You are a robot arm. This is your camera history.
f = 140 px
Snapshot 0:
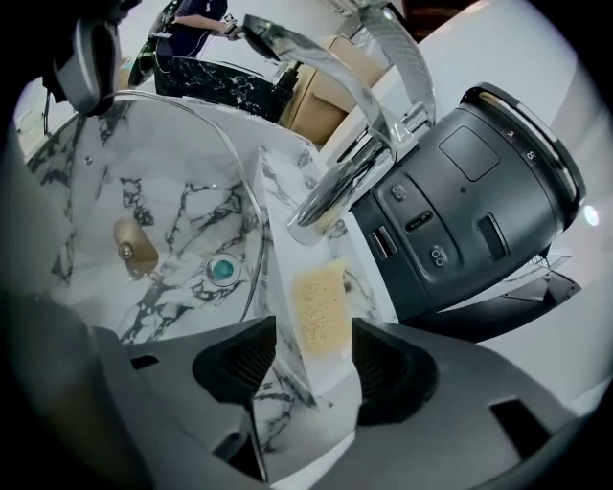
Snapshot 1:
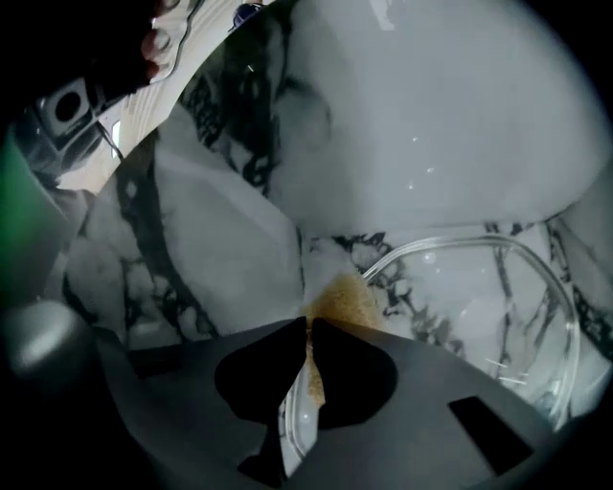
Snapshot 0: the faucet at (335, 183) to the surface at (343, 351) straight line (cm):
17.2
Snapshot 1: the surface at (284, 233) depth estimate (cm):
13.1
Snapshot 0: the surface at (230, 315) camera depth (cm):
19.8
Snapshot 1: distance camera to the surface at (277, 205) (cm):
11.8
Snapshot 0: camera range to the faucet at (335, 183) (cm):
12.4
